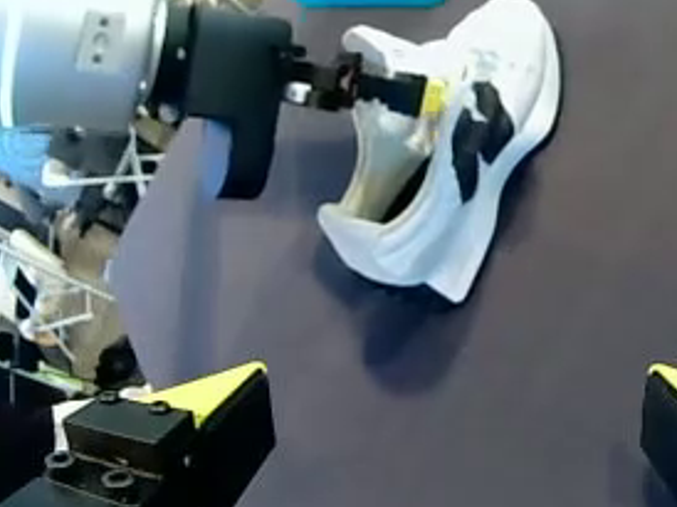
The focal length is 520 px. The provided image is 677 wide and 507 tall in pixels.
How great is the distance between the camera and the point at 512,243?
38.7cm

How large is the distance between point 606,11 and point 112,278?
1007mm

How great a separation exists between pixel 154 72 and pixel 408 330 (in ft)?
0.935

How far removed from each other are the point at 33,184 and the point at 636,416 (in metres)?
3.490

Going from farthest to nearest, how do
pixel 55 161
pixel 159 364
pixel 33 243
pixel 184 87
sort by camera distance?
pixel 33 243, pixel 55 161, pixel 159 364, pixel 184 87

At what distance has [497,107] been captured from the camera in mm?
376

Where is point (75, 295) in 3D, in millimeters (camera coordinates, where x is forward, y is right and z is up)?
(3953, -2218, -404)

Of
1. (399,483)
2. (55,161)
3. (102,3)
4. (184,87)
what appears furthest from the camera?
(55,161)

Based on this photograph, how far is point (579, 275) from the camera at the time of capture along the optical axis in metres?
0.337

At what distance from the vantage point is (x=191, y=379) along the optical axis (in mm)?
659

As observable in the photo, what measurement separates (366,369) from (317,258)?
0.485 ft

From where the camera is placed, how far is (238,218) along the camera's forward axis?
27.92 inches

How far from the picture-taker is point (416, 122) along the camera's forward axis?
0.378 meters

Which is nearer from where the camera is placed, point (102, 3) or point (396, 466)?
point (102, 3)

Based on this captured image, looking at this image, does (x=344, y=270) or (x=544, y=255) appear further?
(x=344, y=270)

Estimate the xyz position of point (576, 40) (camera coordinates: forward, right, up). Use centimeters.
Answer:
(40.5, 21.1, 19.2)

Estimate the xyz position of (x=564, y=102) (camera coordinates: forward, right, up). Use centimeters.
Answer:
(39.4, 18.8, 12.6)

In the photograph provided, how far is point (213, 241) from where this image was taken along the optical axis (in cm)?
73.9

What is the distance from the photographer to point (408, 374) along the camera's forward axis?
0.417 m

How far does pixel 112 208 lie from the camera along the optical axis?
127.52 inches

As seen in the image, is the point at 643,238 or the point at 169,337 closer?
the point at 643,238

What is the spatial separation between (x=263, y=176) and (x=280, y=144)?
1.344 feet

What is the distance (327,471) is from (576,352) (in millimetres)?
247
